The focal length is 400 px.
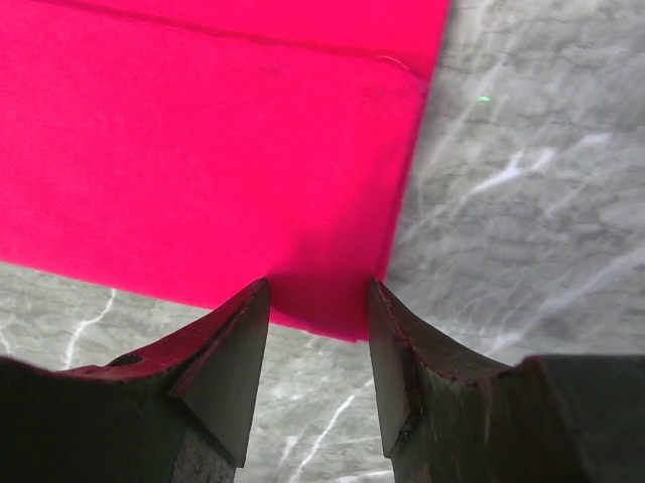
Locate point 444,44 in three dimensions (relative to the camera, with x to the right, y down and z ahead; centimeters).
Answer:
(3.3, -5.6, 11.4)

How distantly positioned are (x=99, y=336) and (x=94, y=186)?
0.089 metres

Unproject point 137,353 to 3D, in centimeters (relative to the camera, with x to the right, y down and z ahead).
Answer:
(-4.0, 2.4, 8.1)

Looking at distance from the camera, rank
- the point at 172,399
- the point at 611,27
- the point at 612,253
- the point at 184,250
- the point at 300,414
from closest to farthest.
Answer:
the point at 172,399, the point at 611,27, the point at 612,253, the point at 184,250, the point at 300,414

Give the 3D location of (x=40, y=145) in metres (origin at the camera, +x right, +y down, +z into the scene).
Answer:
(-0.109, -0.035, 0.147)

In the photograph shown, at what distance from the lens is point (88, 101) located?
5.36 inches

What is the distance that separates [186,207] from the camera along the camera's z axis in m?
0.149

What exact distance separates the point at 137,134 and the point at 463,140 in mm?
111

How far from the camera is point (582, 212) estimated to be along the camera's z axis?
0.131m

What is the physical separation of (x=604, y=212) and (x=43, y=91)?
195 mm

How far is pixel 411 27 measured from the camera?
0.366 ft

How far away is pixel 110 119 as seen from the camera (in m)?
0.138

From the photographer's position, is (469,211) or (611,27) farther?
(469,211)

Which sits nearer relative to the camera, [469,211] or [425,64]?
[425,64]

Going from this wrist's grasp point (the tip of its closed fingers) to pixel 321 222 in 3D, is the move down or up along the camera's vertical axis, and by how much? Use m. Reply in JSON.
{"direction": "up", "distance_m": 0.024}

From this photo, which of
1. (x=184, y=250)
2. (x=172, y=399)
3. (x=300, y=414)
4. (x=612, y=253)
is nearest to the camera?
(x=172, y=399)

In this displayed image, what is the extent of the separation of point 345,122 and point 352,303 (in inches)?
2.75

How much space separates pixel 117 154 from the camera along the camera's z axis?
144mm

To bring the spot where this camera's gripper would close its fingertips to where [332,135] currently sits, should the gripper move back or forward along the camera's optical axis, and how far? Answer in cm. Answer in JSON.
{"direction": "back", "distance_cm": 2.1}

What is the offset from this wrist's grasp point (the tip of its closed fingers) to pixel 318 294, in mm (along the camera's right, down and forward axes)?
(1, 3, 8)

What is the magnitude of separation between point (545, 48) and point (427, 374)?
0.100 m

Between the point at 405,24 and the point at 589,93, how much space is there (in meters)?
0.057

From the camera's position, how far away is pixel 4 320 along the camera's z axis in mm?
206

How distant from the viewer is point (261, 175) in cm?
13.8

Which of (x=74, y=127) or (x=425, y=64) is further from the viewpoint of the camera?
(x=74, y=127)

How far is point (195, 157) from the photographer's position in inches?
5.49

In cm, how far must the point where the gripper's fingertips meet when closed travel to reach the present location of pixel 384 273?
2.7
